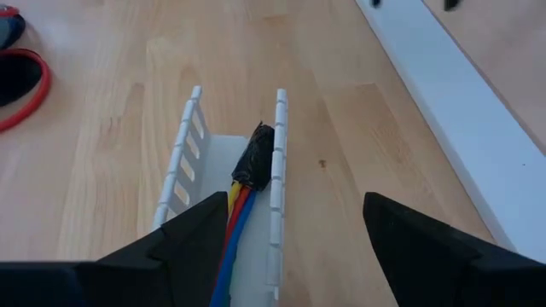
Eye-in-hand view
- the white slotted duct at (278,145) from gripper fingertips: 2.9 centimetres
